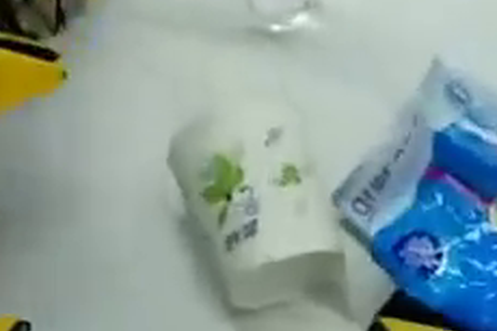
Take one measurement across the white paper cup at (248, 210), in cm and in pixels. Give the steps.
True size: about 5.6 cm
Edges: (199, 229), (319, 185)
Size in pixels = sqrt((319 - 199)^2 + (229 - 185)^2) = 128 px
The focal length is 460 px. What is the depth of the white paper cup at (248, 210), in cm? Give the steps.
Depth = focal length * true size / size in pixels = 460 * 5.6 / 128 = 20.1 cm
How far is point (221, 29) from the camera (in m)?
0.390
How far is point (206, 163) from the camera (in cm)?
20.6
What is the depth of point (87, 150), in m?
0.347
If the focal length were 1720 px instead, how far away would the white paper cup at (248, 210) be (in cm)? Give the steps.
Depth = focal length * true size / size in pixels = 1720 * 5.6 / 128 = 75.2 cm
